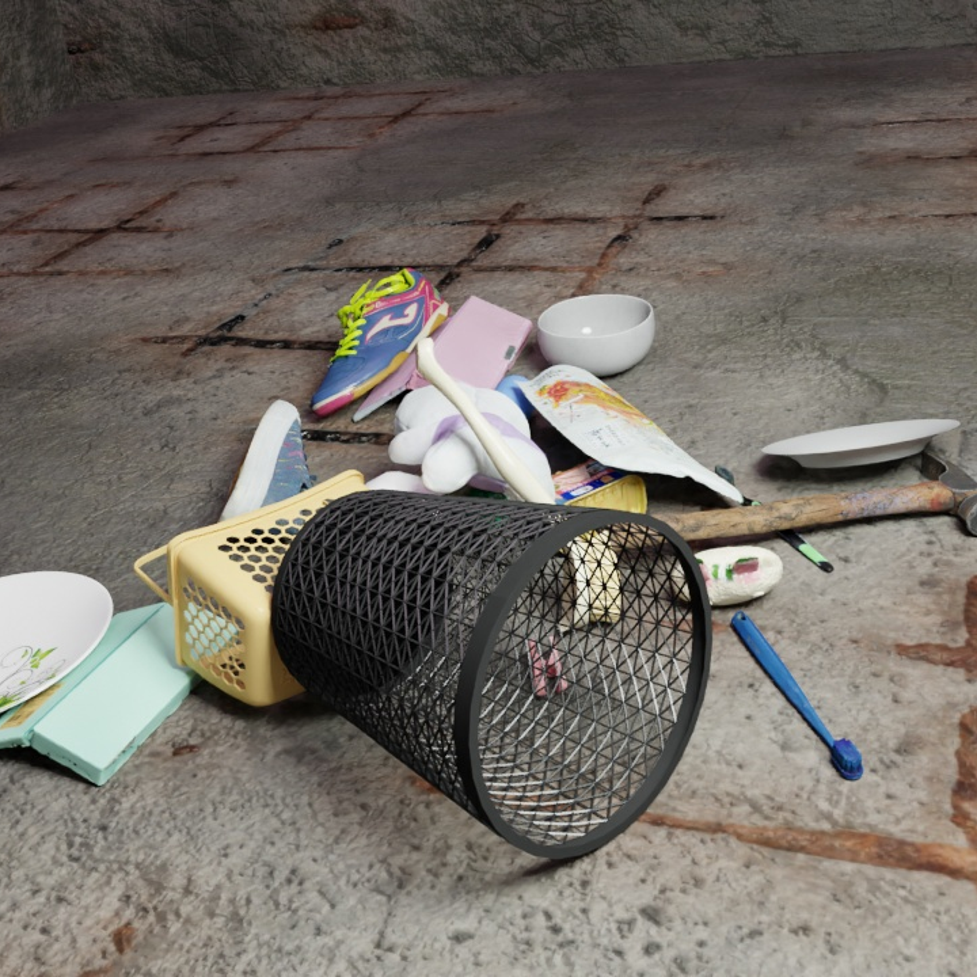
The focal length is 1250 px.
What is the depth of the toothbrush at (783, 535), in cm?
109.5
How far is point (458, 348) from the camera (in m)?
1.411
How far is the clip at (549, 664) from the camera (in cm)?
94.7
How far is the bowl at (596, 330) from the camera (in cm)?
142.3
